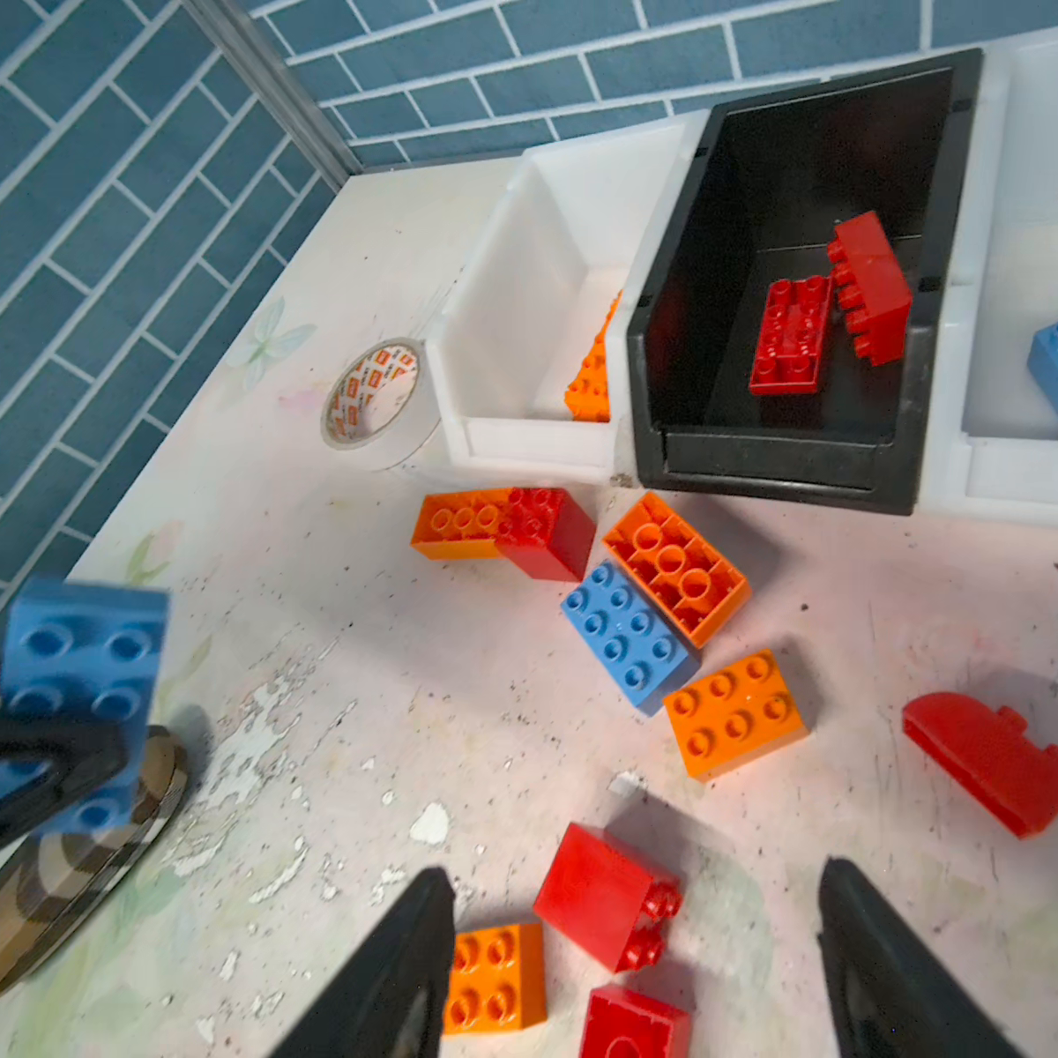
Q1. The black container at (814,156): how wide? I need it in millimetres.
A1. 121 mm

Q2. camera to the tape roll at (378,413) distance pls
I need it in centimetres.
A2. 43.5 cm

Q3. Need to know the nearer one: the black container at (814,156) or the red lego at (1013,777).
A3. The red lego

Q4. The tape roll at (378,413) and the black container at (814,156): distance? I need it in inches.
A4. 12.6 in

